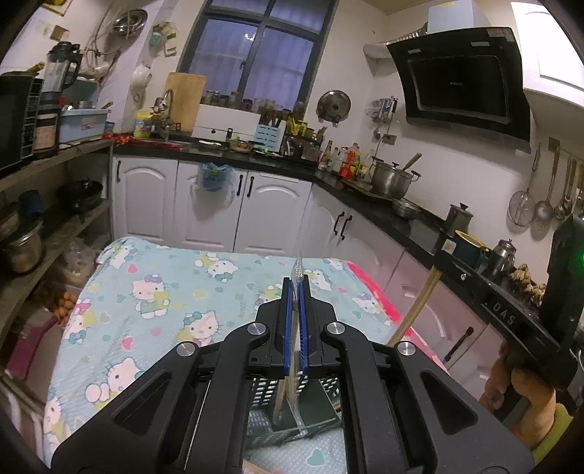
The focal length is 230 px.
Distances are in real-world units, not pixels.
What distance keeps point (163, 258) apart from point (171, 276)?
0.249 feet

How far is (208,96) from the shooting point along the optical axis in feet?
4.709

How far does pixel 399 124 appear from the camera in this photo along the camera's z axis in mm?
1394

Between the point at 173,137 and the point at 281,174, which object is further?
the point at 173,137

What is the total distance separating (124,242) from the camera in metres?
0.482

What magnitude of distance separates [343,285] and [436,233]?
55.5cm

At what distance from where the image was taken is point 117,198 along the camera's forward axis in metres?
1.024

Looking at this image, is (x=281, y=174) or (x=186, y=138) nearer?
(x=281, y=174)

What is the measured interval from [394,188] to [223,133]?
4.185 feet

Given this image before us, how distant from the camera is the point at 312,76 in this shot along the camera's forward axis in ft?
5.156

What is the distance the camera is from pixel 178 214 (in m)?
1.211

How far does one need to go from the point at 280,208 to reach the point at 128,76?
55.67 inches

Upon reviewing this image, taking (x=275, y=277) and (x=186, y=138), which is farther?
(x=186, y=138)

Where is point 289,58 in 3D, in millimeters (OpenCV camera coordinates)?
(-21, -1503, 1526)

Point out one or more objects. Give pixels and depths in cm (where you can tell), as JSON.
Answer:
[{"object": "black perforated utensil basket", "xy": [266, 393], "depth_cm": 23.1}, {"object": "clear plastic utensil", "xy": [298, 268]}, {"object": "Hello Kitty cloth", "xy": [164, 291], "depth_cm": 41.4}]

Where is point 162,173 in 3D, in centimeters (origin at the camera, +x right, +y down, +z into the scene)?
(-71.8, -32.7, 107.2)

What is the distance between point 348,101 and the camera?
1.638m

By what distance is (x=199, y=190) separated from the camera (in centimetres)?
118.7
